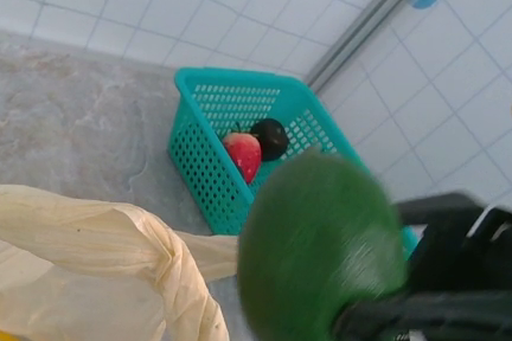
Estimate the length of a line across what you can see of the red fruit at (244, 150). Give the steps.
Actual size ≈ 6.0 cm
Opposite edges: (234, 132), (257, 170)
Size in the image = sqrt((257 - 234)^2 + (170 - 132)^2) = 44 px
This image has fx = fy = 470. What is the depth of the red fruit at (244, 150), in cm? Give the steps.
Distance from the camera = focal length * actual size / size in the image = 470 * 6.0 / 44 = 64.1 cm
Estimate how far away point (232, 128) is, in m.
0.673
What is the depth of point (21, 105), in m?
0.536
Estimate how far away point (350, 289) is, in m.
0.154
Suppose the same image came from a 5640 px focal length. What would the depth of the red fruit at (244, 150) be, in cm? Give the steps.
Distance from the camera = focal length * actual size / size in the image = 5640 * 6.0 / 44 = 769.1 cm
